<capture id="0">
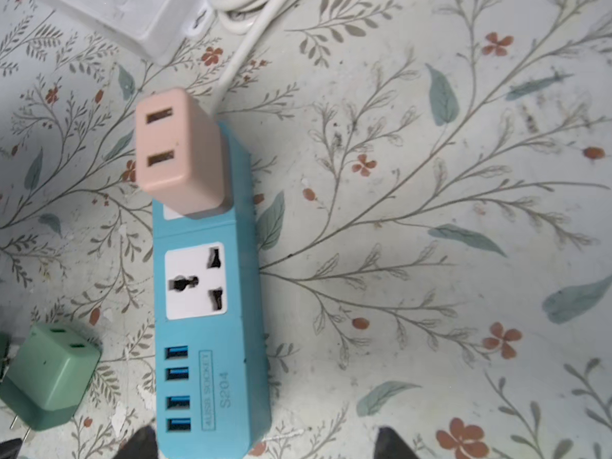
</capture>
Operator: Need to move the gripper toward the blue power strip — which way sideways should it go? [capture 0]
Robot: left
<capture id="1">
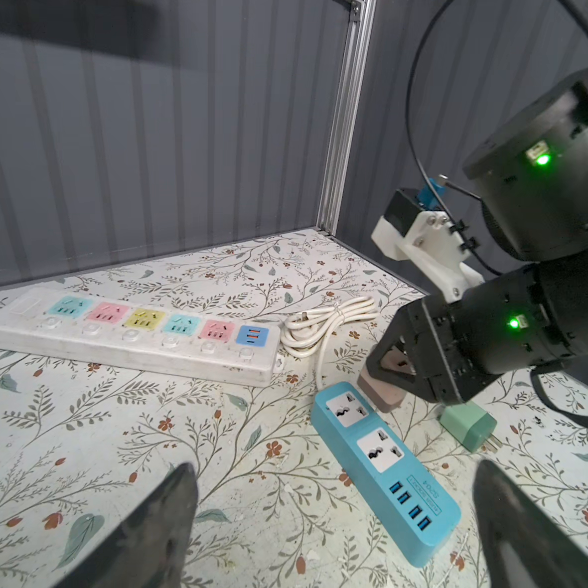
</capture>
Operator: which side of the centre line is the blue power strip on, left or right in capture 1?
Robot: right
